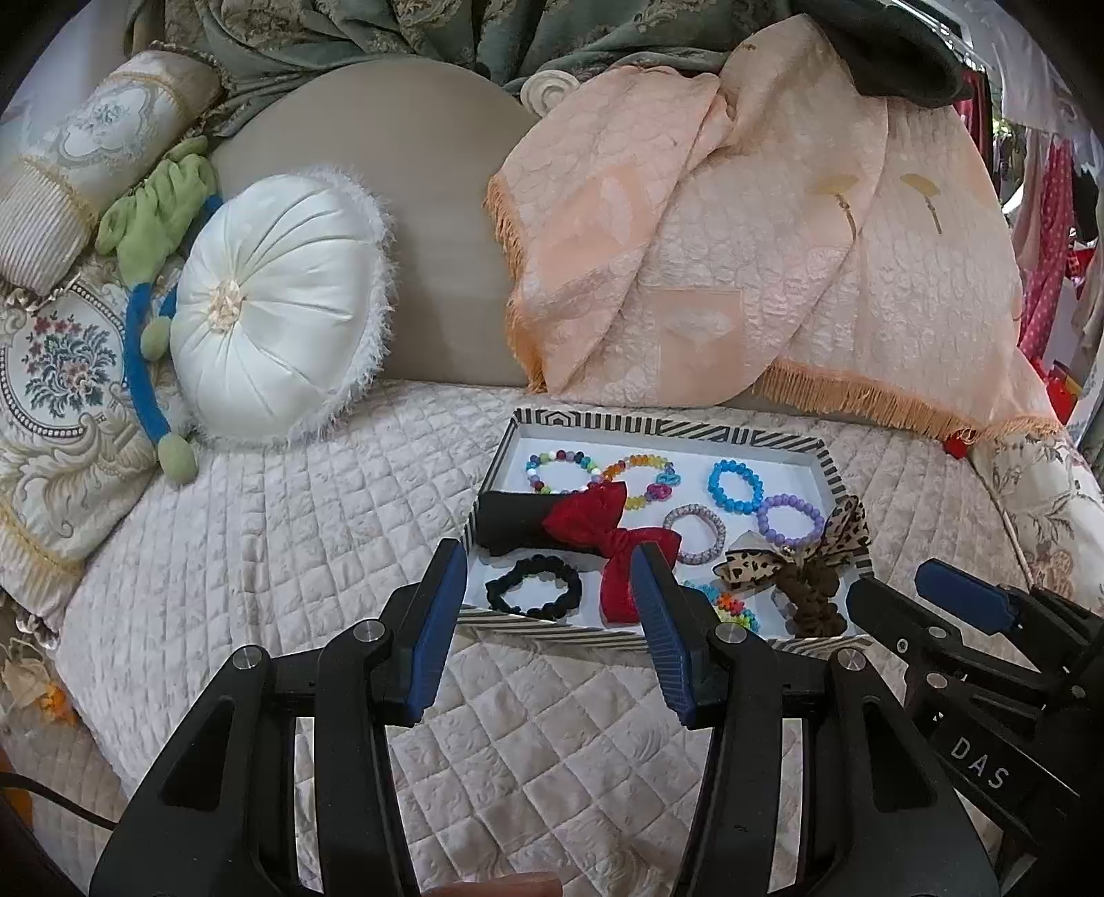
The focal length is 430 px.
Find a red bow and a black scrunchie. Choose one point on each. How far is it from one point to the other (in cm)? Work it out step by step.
Red bow: at (584, 521), depth ≈ 31.5 cm
Black scrunchie: at (535, 565), depth ≈ 32.2 cm
Gap in the image plane ≈ 5.2 cm
Depth gap = 32.2 − 31.5 = 0.7 cm
Total distance = √(gap in the image plane² + depth gap²) = √(5.2² + 0.7²) = 5.2 cm
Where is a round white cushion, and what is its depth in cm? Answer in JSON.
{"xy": [281, 294], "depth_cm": 40.3}
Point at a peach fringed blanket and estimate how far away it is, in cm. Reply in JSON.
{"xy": [703, 238], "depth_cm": 40.4}
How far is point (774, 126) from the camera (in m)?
0.390
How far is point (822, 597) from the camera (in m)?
0.261
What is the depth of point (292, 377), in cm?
42.1
